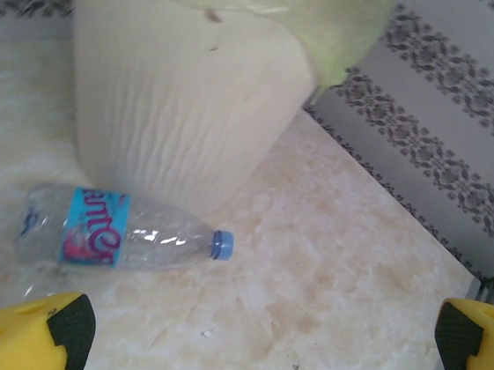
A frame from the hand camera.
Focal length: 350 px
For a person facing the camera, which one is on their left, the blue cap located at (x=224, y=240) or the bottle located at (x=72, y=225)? The blue cap
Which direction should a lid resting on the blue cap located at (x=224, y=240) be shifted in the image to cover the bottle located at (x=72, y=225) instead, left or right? Left
